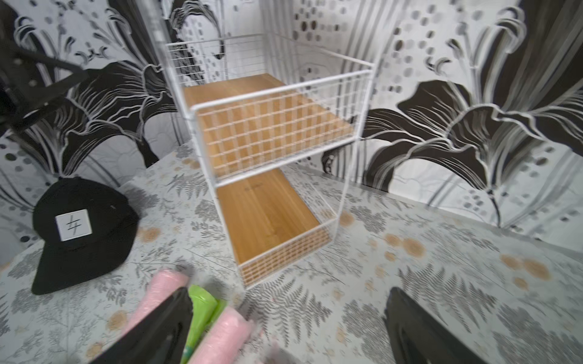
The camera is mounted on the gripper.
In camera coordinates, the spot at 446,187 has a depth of 48 centimetres.
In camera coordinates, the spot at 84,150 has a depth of 53 centimetres.
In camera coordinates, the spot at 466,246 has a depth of 42 centimetres.
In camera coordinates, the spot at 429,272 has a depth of 38 centimetres.
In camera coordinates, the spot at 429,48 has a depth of 36 centimetres.
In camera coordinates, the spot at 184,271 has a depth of 40 centimetres.
